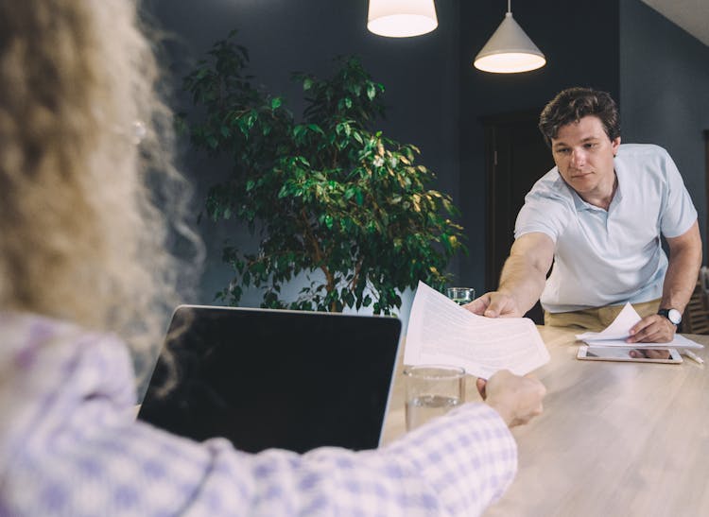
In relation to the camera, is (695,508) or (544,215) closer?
(695,508)

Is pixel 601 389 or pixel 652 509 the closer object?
pixel 652 509

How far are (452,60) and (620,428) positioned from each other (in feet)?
15.6

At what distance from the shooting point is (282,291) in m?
3.70

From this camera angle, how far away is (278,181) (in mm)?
2867

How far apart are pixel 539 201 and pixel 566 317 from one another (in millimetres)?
445

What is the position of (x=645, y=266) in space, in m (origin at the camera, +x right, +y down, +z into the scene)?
(1.09, 0.03, 2.25)

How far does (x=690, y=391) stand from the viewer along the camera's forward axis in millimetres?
1243

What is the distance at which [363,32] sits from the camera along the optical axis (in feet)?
14.1

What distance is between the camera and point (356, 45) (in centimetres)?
424

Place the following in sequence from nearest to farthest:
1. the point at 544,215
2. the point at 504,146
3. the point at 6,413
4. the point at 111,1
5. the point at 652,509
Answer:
the point at 6,413
the point at 111,1
the point at 652,509
the point at 544,215
the point at 504,146

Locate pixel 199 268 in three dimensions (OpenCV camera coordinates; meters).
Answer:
(-0.82, 0.06, 3.21)

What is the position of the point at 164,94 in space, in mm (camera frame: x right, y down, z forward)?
(-952, -826, 3018)

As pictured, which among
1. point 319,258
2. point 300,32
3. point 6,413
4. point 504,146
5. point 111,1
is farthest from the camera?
point 504,146

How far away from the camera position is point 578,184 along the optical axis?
2.21m

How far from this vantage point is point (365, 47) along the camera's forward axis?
4.32 metres

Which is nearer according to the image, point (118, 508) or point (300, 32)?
point (118, 508)

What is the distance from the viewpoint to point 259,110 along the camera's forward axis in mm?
2930

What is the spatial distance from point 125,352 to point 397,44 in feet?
14.9

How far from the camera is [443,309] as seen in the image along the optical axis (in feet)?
4.08

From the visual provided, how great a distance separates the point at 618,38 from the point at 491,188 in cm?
149

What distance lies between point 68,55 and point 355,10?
4147 millimetres

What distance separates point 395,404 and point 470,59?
15.4ft
